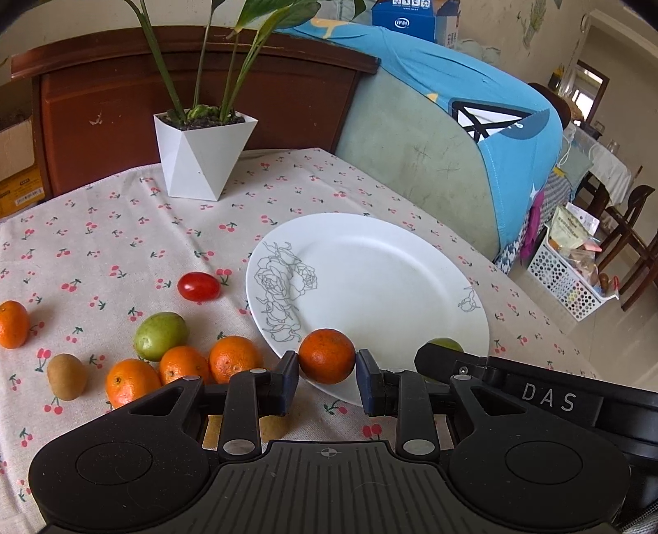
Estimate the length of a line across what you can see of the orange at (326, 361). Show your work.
Real size ≈ 2.8 cm
Edges: (326, 328), (326, 385)
Size in the image = 385 − 328 = 57 px
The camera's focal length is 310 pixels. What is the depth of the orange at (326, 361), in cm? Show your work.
Depth = focal length × real size ÷ size in the image = 310 × 2.8 ÷ 57 = 15.2 cm
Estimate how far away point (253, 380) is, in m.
0.10
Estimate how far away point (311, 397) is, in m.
0.18
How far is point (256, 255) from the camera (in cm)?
23.0
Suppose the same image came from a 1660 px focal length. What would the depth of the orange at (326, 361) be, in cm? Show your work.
Depth = focal length × real size ÷ size in the image = 1660 × 2.8 ÷ 57 = 81.5 cm
